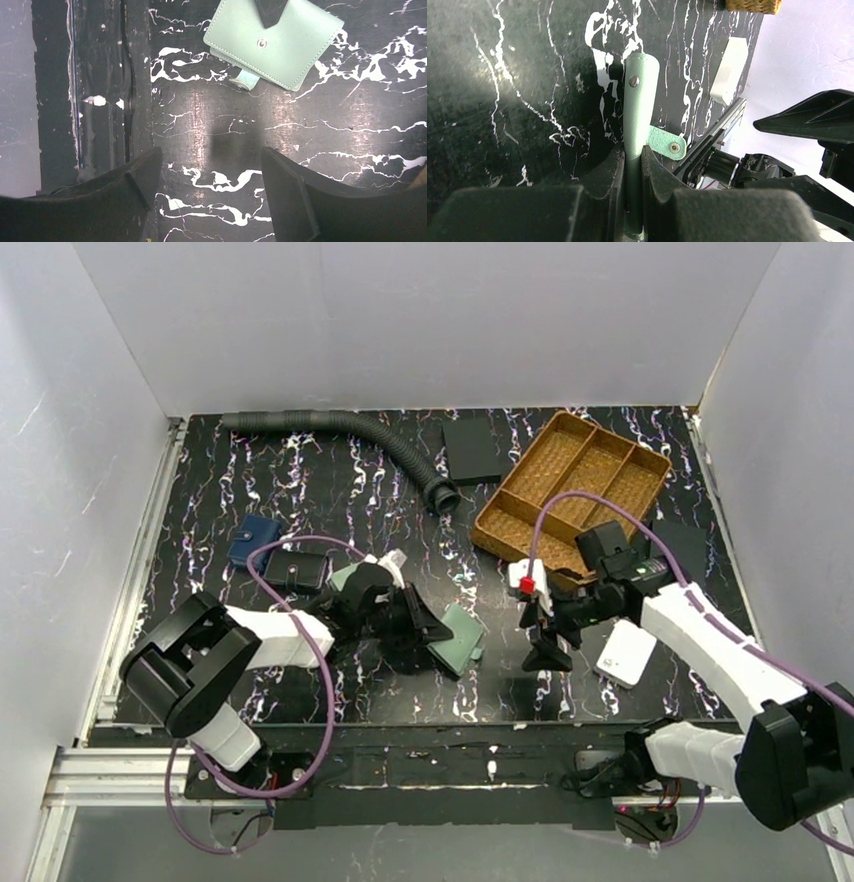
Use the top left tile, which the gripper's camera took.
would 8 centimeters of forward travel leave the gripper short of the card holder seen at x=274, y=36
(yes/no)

Yes.

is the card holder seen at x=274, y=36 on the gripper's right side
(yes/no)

Yes.

